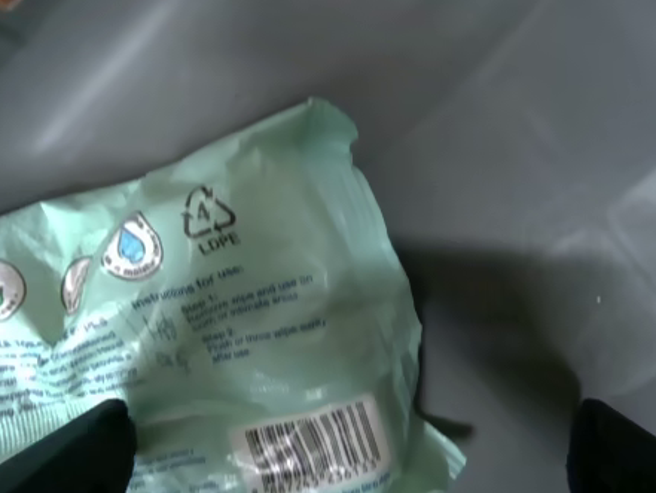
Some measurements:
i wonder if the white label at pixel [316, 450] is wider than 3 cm nope
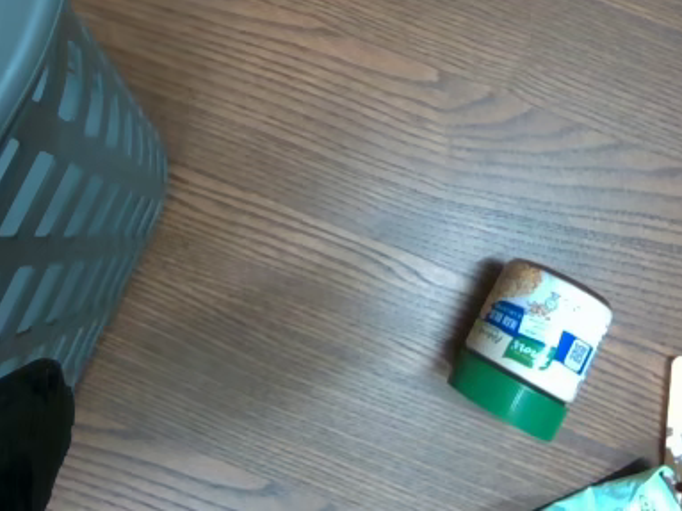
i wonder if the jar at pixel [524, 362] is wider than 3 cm yep
